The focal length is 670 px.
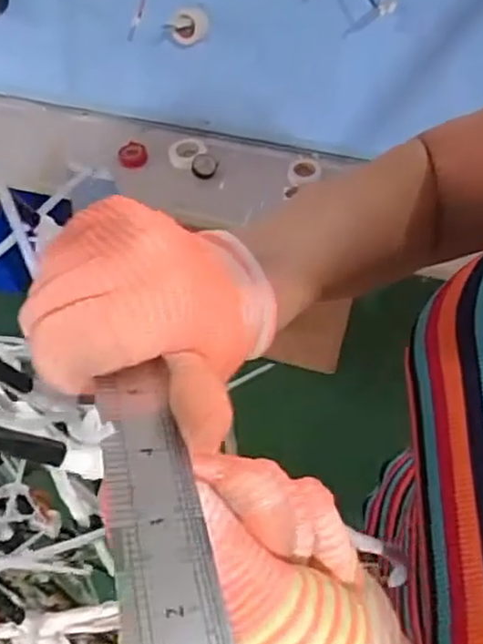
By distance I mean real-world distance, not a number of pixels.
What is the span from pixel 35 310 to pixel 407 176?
0.230 m

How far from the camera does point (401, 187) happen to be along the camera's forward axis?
0.373 m

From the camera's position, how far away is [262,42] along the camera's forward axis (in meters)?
1.154

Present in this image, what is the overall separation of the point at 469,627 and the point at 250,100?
1088 millimetres

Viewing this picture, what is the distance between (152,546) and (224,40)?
1.138 metres

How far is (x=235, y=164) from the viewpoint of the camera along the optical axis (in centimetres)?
125.2

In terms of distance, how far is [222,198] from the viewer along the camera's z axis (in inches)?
48.91

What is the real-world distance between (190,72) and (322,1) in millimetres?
273

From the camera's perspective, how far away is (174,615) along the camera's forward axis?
0.169m

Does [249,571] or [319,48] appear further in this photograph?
[319,48]

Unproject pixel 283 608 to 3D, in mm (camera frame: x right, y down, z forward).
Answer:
(12, 80, 196)

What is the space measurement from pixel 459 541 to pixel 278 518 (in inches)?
3.49

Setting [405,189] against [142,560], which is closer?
[142,560]

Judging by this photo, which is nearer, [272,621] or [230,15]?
[272,621]

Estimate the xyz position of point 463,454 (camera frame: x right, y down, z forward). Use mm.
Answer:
(92, 55, 281)

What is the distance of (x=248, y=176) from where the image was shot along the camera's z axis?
1.247 m

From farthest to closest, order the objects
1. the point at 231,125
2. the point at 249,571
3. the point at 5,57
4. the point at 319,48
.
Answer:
the point at 5,57, the point at 231,125, the point at 319,48, the point at 249,571

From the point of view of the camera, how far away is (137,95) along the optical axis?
4.222 feet

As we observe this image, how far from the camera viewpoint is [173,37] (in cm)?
118.0

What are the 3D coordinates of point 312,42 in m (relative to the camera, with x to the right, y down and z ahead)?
(0.121, -0.481, 1.114)

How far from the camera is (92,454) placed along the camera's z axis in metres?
0.204

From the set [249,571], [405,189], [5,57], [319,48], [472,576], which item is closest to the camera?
[249,571]

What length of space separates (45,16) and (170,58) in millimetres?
333
